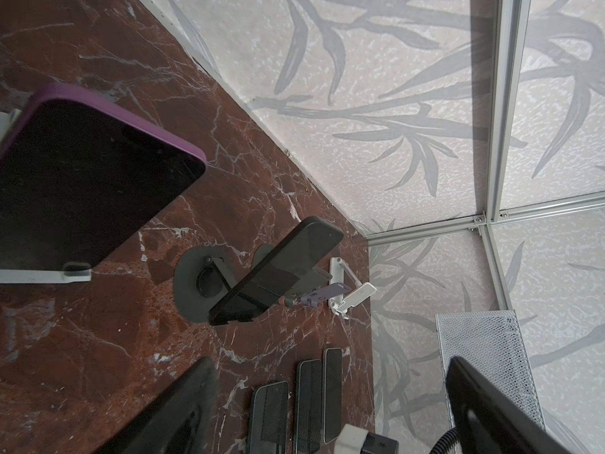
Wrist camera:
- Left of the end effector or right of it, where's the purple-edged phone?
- Left
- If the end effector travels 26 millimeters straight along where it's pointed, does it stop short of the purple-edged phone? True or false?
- True
